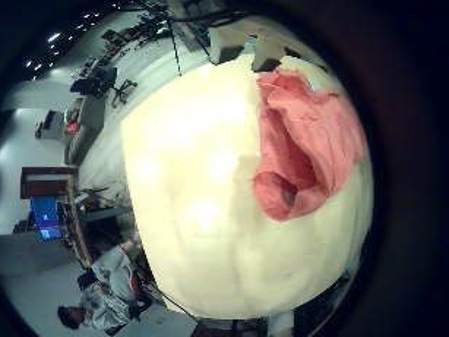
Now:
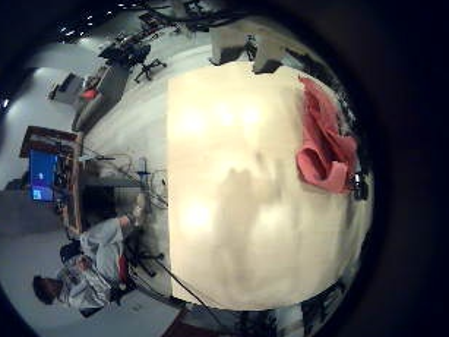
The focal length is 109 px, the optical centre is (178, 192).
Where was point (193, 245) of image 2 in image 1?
[168, 272]
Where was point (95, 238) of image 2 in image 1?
[105, 265]
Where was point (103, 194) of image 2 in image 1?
[106, 222]
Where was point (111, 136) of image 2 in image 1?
[102, 165]
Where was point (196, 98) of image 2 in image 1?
[143, 141]
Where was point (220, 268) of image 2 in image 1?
[193, 289]
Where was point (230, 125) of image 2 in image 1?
[171, 166]
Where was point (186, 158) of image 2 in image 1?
[145, 204]
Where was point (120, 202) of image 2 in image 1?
[124, 226]
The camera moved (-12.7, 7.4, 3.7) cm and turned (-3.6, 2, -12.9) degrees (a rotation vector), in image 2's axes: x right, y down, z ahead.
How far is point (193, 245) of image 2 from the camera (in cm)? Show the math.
Match in image 1: (168, 272)
Lens distortion: too large to triangulate
Depth by eye ≈ 25.3 cm
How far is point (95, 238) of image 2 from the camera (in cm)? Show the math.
Match in image 1: (105, 265)
Lens distortion: too large to triangulate
Depth by eye ≈ 67.5 cm
